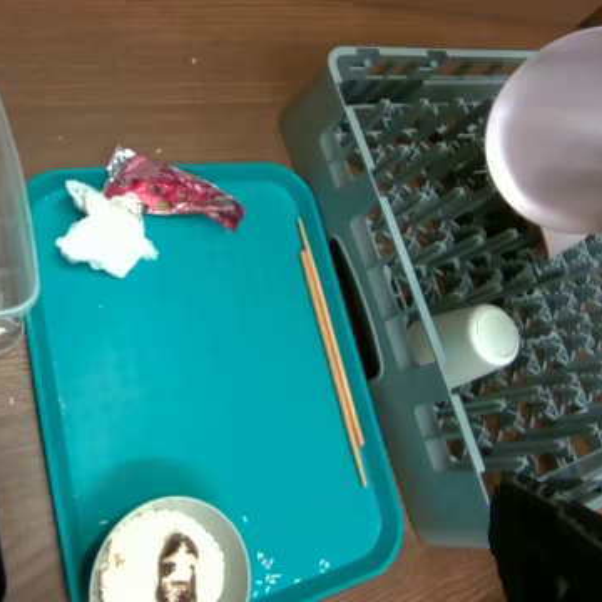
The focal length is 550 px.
Question: Should an alarm that triggers when the white tissue is right of the gripper in the camera view stay silent?
Answer: Yes

Question: Panning which way, left or right, would be sensible if you want the red wrapper centred in the shot?
Answer: Left

